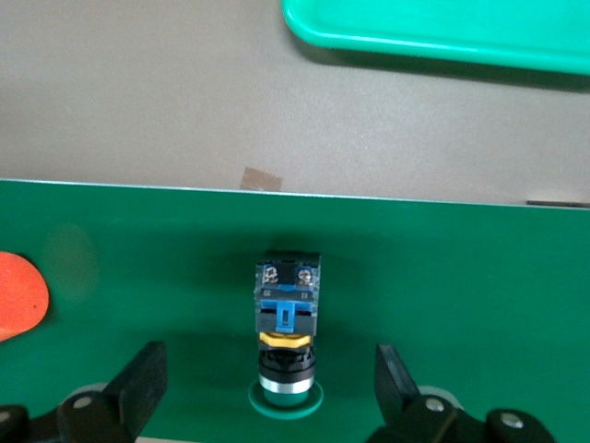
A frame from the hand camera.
Quick one: depth of the green-capped button at (286, 332)? Answer in a sentence.
The distance between the camera and the green-capped button at (286, 332) comes out to 159 mm.

Quick one: depth of the surface at (126, 420)? Answer in a sentence.
The distance between the camera and the surface at (126, 420) comes out to 115 mm.

Quick one: depth of the surface at (271, 251)? Answer in a sentence.
The distance between the camera and the surface at (271, 251) comes out to 190 mm.

Quick one: depth of the surface at (253, 94)? Answer in a sentence.
The distance between the camera and the surface at (253, 94) comes out to 255 mm.

Quick one: depth of the surface at (42, 374)? Answer in a sentence.
The distance between the camera and the surface at (42, 374) comes out to 209 mm.

